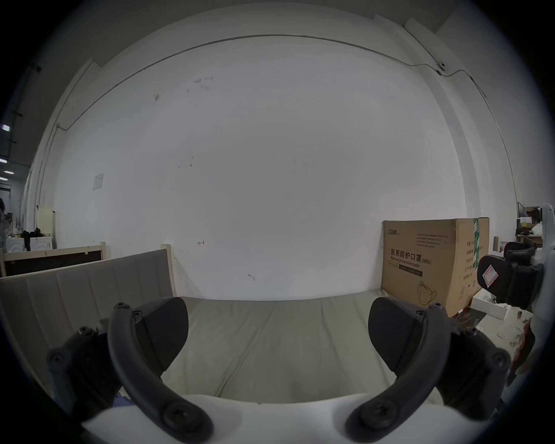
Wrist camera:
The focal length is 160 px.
Q: What's the camera's distance to the spot at (192,191) (inches)? A rough figure will do. Digits only.
A: 40
Q: How far is the spot at (267,218) from me, looking through this camera (inches)? A rough figure will do. Digits only.
A: 40
Q: Where along the depth axis is the spot at (215,199), counting from the camera (inches)? A rough figure will do. Digits only.
A: 40
Q: Not the pixel distance, the real one: how far is the spot at (331,184) from the spot at (269,99) (inches)? A rough figure will do. Digits only.
A: 32
Q: does the spot at (331,184) exceed 87 inches in distance from the camera
True or false?
A: False
Q: Tell me how far into the scene the spot at (298,143) sits, measured from the camera. In inches, please. A rough figure will do. Digits only.
A: 40
Q: Estimate, in the real 3D scene, the distance from the spot at (298,143) to the spot at (381,181). In inches, please. A rough figure will do. Digits only.
A: 26
